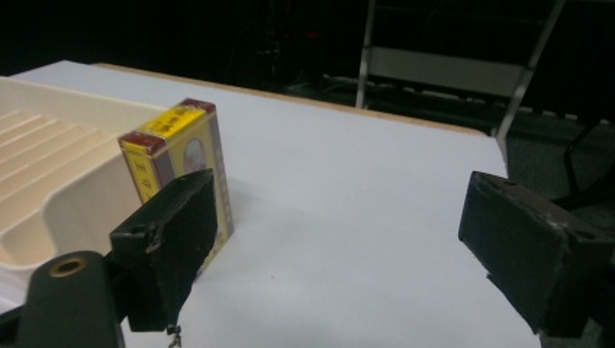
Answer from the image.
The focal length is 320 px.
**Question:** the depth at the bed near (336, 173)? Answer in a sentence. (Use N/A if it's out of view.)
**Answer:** N/A

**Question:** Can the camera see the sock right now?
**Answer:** no

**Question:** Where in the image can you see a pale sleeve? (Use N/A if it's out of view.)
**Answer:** N/A

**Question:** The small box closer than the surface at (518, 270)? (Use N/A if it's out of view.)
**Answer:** no

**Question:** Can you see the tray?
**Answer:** yes

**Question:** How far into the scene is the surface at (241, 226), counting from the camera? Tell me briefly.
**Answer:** About 28.3 cm from the camera.

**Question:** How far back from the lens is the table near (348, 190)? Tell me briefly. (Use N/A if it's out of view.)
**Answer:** About 32.6 cm from the camera.

